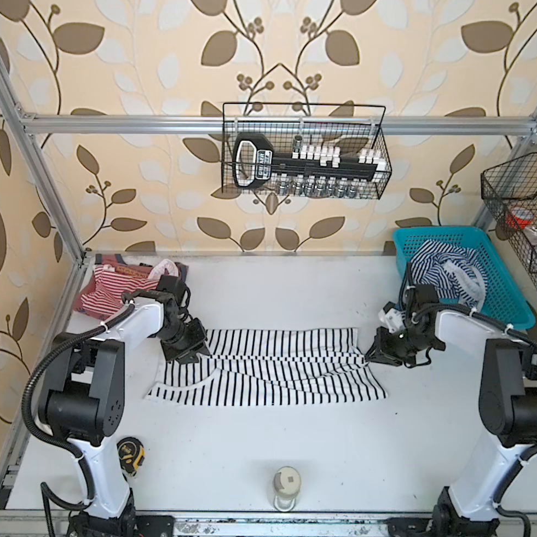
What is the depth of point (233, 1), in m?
0.766
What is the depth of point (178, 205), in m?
1.131
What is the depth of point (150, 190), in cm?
109.0
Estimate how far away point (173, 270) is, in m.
1.130
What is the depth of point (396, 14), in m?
0.779
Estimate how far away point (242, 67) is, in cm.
84.9
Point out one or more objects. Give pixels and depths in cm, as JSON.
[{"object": "small white jar", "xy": [287, 479], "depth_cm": 72.2}, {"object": "black tool set in basket", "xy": [307, 169], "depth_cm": 85.0}]
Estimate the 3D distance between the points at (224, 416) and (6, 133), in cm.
81.8
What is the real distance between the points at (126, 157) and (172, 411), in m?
0.631
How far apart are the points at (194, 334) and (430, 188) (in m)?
0.751
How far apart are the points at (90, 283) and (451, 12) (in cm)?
103.2
